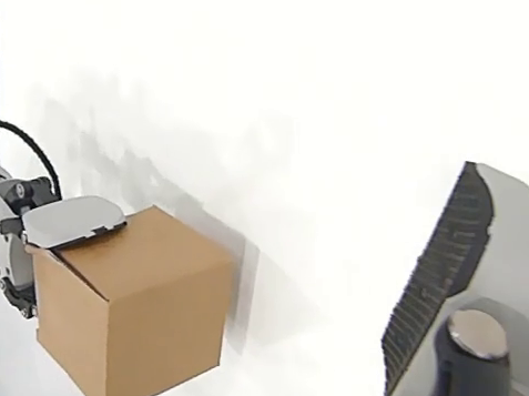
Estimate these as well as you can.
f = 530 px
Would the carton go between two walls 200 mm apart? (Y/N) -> Y
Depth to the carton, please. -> about 271 mm
